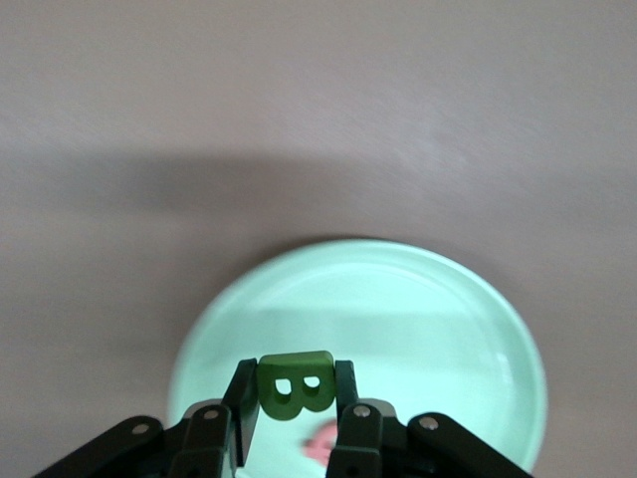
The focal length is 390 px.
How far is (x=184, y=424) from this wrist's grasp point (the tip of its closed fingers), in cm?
5.5

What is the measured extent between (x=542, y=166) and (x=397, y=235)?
85 millimetres

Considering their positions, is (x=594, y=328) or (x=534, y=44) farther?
(x=594, y=328)

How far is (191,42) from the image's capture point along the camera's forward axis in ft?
0.63

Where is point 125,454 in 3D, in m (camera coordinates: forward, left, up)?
(0.098, 0.050, -0.055)

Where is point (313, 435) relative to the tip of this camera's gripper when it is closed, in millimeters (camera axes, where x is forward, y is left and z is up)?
(62, -6, -55)

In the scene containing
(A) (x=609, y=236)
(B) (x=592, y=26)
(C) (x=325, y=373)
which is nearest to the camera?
(C) (x=325, y=373)

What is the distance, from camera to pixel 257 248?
0.21 metres

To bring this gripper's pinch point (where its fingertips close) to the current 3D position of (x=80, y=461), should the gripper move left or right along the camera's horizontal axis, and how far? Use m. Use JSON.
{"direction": "left", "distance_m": 0.049}

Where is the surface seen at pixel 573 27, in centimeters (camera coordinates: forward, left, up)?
(19.2, -12.7, 10.7)

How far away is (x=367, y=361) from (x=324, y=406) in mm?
76

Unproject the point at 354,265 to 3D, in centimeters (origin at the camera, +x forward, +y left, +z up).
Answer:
(20.4, -1.8, -1.3)

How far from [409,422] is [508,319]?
0.367ft

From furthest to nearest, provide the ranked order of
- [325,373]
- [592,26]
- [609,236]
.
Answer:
[609,236] → [592,26] → [325,373]

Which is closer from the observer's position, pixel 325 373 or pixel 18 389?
pixel 325 373

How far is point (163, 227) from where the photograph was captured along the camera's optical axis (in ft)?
0.68

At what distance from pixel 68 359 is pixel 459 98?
0.26 metres

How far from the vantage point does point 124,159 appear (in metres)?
0.20

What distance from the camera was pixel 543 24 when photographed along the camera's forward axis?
0.627 feet

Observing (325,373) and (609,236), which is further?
(609,236)

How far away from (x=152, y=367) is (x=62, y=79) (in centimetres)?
16.2

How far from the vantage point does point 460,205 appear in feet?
0.68

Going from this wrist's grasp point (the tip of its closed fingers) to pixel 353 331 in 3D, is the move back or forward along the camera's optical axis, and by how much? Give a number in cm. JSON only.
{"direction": "forward", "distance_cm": 5.2}

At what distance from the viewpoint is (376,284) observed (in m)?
0.21

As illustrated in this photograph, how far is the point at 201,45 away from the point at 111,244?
115 millimetres

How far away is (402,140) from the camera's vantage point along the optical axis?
0.659 ft

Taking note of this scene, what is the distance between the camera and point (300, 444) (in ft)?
0.74
